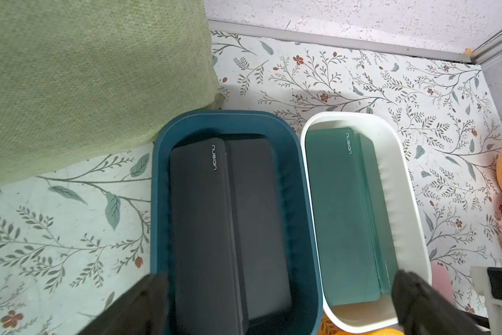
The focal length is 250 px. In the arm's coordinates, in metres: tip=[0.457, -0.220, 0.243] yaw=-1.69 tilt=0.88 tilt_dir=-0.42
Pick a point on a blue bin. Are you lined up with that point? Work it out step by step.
Blue bin: at (156, 213)
Spot straight below the gripper: (228, 260)
Gap right in the image ≈ -0.070 m
Gap up in the image ≈ 0.041 m
Image right, in the arm's axes = (cos(yaw), sin(yaw)) = (cos(-1.69), sin(-1.69)) = (-0.119, -0.993)
Image up, in the arm's axes = (-sin(yaw), cos(yaw)) = (0.993, -0.119)
Move = gap right · image right + gap up · image up = -0.070 · (-0.119, -0.993) + 0.041 · (0.993, -0.119) = (0.049, 0.065) m
Goal = tip + move = (0.457, -0.220) + (0.049, 0.065) = (0.506, -0.155) m
Length of the move = √(0.049² + 0.065²) = 0.081 m
Lined up (within 0.02 m)? 0.081 ≥ 0.02, so no
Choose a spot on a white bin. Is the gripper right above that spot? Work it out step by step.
White bin: at (408, 202)
Spot straight below the gripper: (228, 260)
Gap right in the image ≈ 0.239 m
Gap up in the image ≈ 0.063 m
Image right, in the arm's axes = (cos(yaw), sin(yaw)) = (cos(-1.69), sin(-1.69)) = (-0.119, -0.993)
Image up, in the arm's axes = (-sin(yaw), cos(yaw)) = (0.993, -0.119)
Move = gap right · image right + gap up · image up = 0.239 · (-0.119, -0.993) + 0.063 · (0.993, -0.119) = (0.034, -0.245) m
Goal = tip + move = (0.457, -0.220) + (0.034, -0.245) = (0.491, -0.465) m
Length of the move = √(0.034² + (-0.245)²) = 0.247 m
Lined up (within 0.02 m)? 0.247 ≥ 0.02, so no
